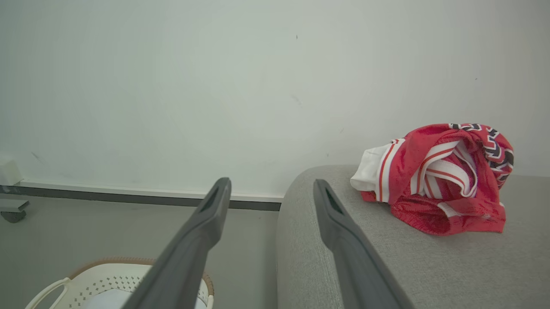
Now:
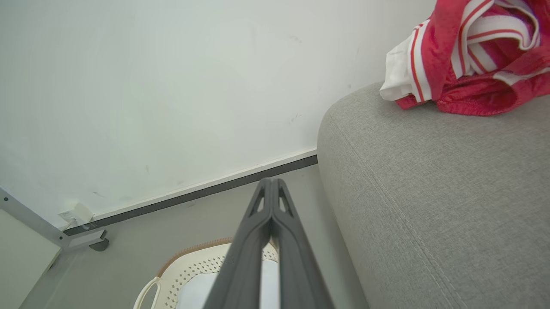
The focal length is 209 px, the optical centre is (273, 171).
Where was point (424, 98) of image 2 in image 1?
[382, 199]
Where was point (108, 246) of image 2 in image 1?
[21, 220]
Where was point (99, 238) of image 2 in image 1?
[17, 208]
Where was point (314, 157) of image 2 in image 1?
[278, 204]
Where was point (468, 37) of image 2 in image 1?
[427, 169]
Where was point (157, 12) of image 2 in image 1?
[187, 25]
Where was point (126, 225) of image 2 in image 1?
[54, 204]
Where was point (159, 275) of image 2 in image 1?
[71, 277]
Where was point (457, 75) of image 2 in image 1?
[412, 192]
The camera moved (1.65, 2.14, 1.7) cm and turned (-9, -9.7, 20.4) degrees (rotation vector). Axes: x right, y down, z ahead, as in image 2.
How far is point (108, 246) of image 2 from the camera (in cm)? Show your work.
Match in image 1: (21, 220)
Lens distortion: too large to triangulate
Depth ≈ 83.5 cm
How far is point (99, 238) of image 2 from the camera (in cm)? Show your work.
Match in image 1: (17, 208)
Lens distortion: too large to triangulate
Depth ≈ 77.3 cm
